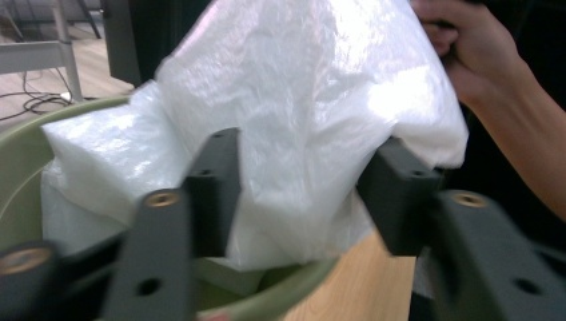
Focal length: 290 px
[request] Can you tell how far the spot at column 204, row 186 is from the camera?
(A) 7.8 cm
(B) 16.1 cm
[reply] A
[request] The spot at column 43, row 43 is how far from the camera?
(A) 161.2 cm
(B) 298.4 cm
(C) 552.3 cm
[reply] A
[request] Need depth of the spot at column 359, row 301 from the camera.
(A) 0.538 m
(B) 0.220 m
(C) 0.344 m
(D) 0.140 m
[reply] C
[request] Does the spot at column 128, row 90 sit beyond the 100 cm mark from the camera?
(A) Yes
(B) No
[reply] A
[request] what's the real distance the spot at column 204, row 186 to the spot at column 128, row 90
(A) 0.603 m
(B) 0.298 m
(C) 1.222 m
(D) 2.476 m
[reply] D
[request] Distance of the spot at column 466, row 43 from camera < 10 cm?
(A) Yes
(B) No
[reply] B
